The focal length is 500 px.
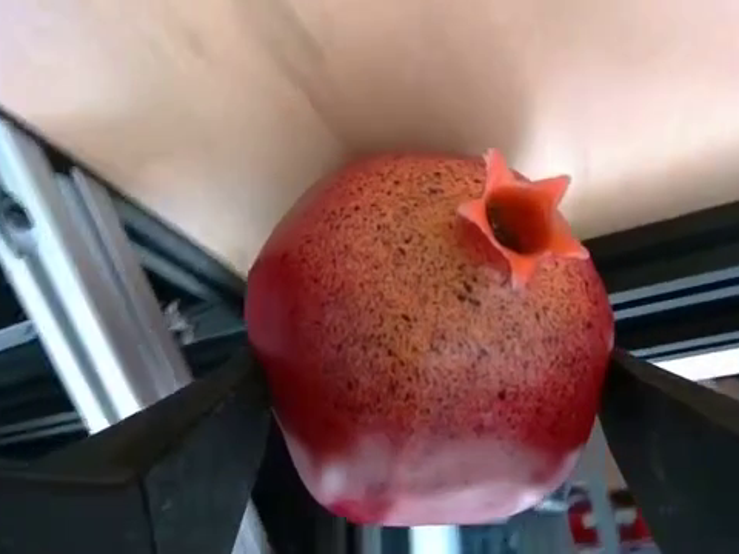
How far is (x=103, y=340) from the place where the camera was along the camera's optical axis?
0.378 feet

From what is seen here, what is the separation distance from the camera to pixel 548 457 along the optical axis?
87 millimetres

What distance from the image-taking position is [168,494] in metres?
0.066

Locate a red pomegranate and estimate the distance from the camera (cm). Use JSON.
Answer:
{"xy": [427, 322], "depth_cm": 8.1}

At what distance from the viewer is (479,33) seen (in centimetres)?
8.7

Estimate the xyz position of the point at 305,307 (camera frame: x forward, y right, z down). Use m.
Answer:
(0.087, -0.011, 0.005)

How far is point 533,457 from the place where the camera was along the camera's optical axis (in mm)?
86

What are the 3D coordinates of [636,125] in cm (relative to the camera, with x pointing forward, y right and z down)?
(10.5, 5.8, -3.3)

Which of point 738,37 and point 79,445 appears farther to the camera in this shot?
point 738,37

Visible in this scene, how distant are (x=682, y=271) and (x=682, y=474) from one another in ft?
0.281

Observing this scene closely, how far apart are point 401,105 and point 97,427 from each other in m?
0.100

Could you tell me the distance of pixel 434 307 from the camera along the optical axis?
81mm

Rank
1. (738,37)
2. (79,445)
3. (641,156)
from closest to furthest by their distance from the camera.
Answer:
(79,445), (738,37), (641,156)

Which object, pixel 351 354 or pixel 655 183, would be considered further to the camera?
pixel 655 183

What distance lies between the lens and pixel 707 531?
71mm

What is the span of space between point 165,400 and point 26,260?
0.058 m

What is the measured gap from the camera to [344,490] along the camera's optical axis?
0.091 metres
